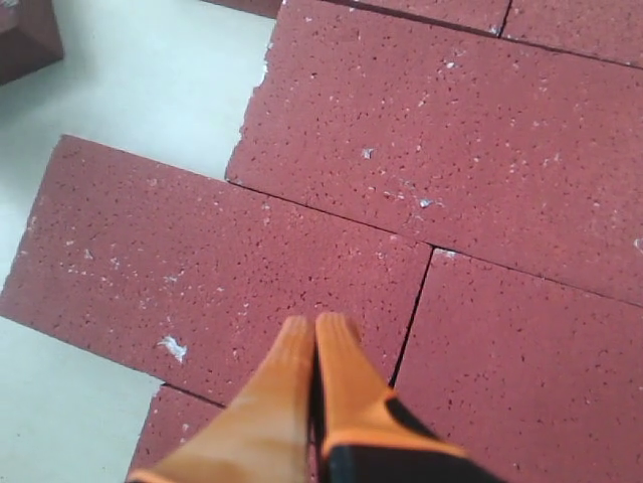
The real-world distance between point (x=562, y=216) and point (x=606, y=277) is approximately 3.6 cm.
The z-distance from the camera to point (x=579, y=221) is 25.6 cm.
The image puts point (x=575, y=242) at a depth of 25.5 cm.
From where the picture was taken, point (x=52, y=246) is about 30.4 cm away.
